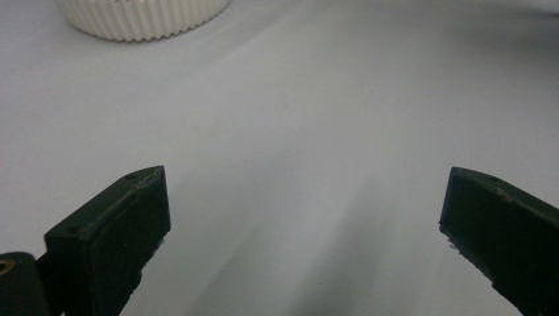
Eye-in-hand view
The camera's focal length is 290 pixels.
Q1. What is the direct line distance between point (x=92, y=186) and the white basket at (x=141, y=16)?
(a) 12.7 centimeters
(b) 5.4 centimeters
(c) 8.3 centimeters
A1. a

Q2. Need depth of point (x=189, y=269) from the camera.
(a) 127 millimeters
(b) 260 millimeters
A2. a

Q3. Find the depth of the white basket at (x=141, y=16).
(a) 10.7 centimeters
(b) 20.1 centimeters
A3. b

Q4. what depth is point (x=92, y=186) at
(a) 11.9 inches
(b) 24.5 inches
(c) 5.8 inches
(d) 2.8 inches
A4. c

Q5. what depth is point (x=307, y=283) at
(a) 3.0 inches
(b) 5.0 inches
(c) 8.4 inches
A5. b

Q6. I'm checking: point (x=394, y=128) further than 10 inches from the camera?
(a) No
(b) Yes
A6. a

